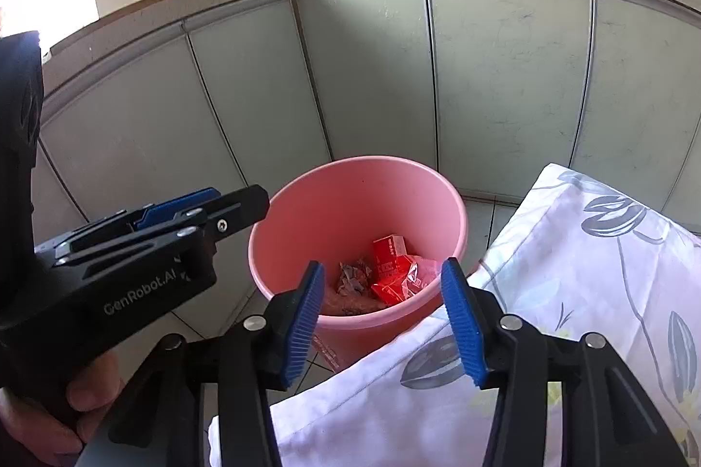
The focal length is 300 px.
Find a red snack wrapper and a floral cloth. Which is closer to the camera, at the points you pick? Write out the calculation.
Red snack wrapper: at (390, 247), depth ≈ 41.3 cm
Floral cloth: at (584, 258), depth ≈ 22.4 cm
Comparison: 22.4 < 41.3
Answer: floral cloth
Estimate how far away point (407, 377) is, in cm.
17.3
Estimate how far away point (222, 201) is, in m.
0.12
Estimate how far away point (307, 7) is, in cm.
69.9
